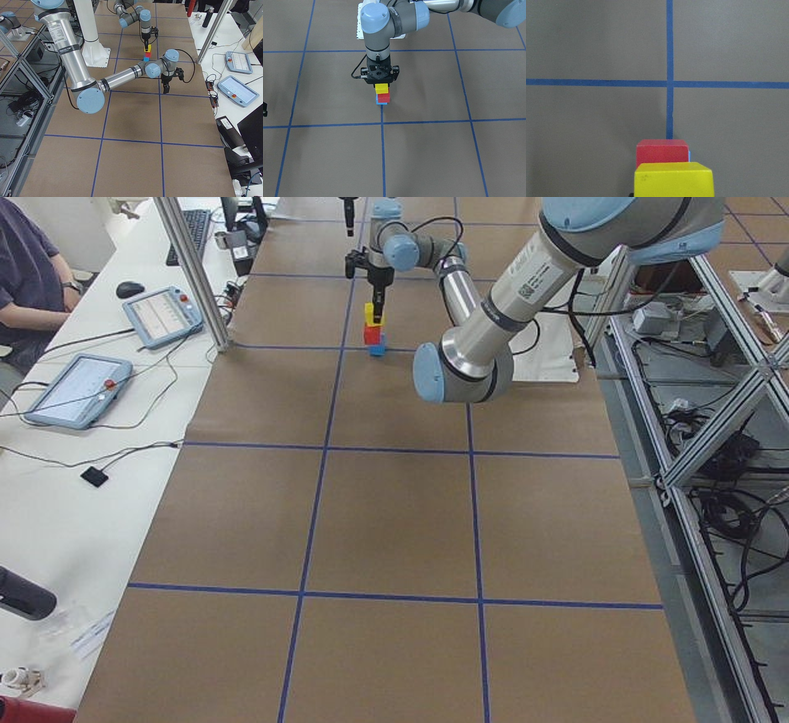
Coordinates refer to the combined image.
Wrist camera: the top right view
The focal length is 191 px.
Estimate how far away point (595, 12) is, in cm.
30.3
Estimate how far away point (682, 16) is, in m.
0.30
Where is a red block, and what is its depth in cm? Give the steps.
Location: (661, 152)
Endpoints: (636, 154), (688, 148)
Size in pixels = sqrt((688 - 636)^2 + (154 - 148)^2) = 52 px
True size: about 5.0 cm
Distance from the camera = focal length * true size / size in pixels = 191 * 5.0 / 52 = 18.4 cm
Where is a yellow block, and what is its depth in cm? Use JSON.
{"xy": [673, 180], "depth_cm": 13.2}
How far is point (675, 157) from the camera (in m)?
0.18
